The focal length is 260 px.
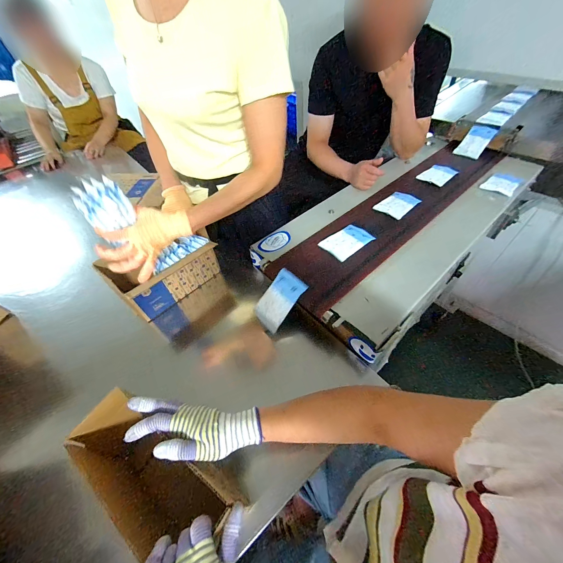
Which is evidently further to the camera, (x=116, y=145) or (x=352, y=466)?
(x=116, y=145)

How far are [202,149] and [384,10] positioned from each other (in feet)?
2.068

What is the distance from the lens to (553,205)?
95.8 centimetres

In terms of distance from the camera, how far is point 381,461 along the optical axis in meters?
0.488

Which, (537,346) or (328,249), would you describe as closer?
(328,249)

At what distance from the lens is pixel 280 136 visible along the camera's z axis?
0.520 m

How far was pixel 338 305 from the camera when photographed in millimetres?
560

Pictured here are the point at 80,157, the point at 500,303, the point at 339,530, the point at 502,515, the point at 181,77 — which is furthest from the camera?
the point at 80,157

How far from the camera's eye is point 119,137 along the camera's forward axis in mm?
1559

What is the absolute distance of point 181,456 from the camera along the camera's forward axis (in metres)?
0.326

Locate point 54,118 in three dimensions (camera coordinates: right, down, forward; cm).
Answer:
(-132.9, -95.6, 150.0)

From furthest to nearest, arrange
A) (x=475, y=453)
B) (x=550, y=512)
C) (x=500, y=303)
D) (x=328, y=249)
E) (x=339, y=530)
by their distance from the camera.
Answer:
(x=500, y=303), (x=328, y=249), (x=339, y=530), (x=475, y=453), (x=550, y=512)

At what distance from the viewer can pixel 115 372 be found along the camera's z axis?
0.972 meters

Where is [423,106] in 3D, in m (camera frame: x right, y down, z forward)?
(0.517, -0.636, 0.930)

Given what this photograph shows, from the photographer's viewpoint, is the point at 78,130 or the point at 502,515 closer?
the point at 502,515

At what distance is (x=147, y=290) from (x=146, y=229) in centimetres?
19.9

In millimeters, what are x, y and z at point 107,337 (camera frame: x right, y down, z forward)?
(-657, 210, 967)

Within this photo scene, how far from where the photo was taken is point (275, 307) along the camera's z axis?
1.987ft

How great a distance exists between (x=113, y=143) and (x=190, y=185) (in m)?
1.269

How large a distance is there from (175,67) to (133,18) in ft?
0.324

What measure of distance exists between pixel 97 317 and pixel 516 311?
196.9 cm

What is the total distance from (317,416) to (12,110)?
2674 millimetres

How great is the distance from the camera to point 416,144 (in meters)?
0.901
